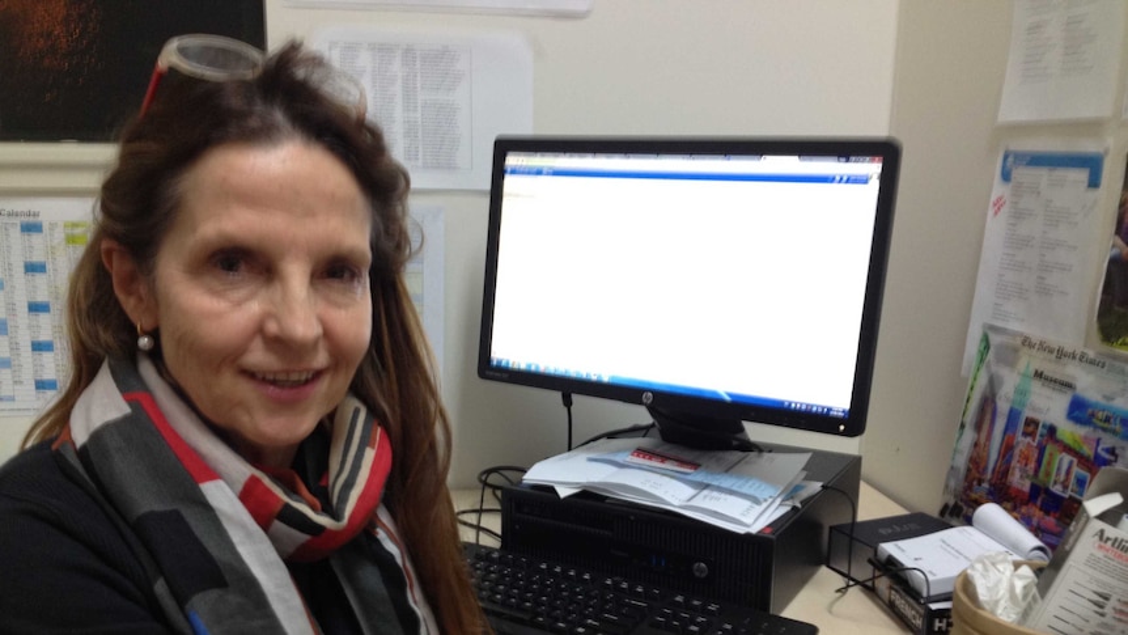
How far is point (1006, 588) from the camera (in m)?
0.846
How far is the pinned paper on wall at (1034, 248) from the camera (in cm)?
112.3
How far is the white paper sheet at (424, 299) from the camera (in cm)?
139.6
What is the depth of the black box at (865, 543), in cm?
115.4
